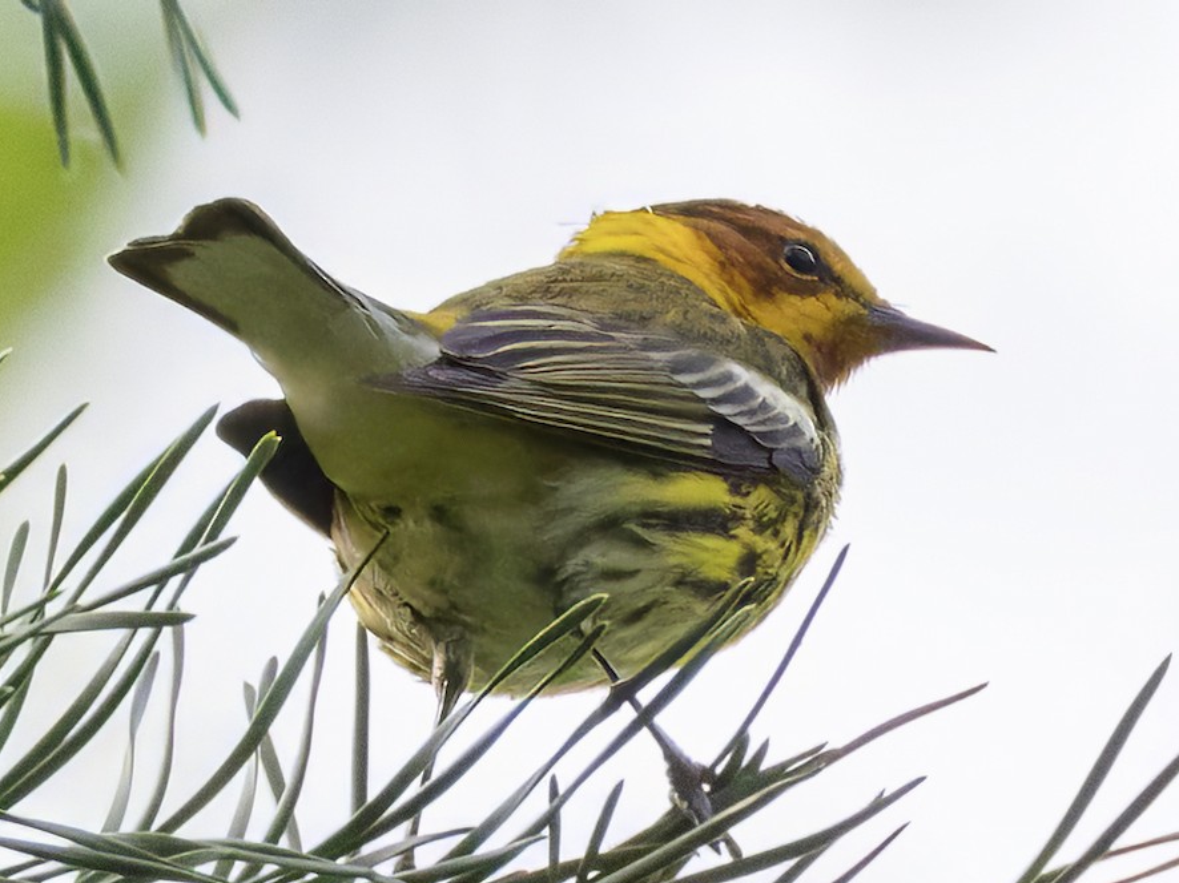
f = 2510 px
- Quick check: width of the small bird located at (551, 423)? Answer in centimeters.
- ~5.4 cm
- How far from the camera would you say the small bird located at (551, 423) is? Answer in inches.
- ~11.1 in
